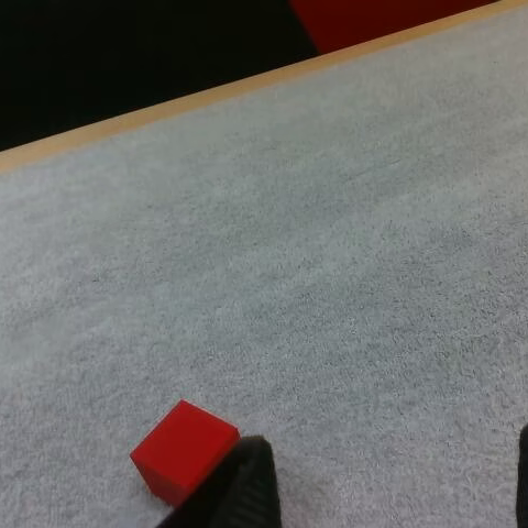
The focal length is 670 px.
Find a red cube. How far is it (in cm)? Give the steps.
Pixel: (187, 444)
Edges: (148, 486), (213, 415)
Span in pixels = sqrt((213 - 148)^2 + (486 - 415)^2) = 96 px
True span: about 4.9 cm
Depth = focal length * true span / span in pixels = 670 * 4.9 / 96 = 34.2 cm
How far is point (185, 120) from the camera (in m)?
0.664
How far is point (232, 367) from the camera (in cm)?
42.5
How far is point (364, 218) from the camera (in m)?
0.521
